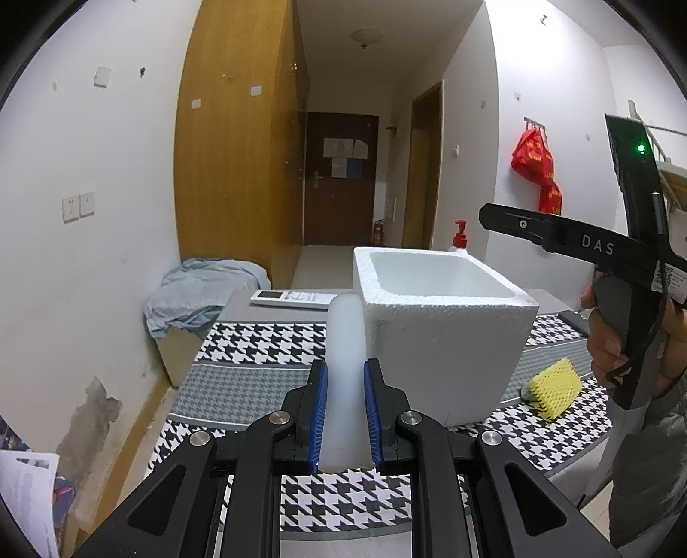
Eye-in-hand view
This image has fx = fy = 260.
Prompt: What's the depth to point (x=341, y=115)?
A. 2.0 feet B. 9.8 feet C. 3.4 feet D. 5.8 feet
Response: B. 9.8 feet

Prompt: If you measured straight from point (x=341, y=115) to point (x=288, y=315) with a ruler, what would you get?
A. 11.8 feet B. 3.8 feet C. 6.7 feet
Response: A. 11.8 feet

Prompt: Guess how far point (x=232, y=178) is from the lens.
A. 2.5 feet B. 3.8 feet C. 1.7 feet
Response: B. 3.8 feet

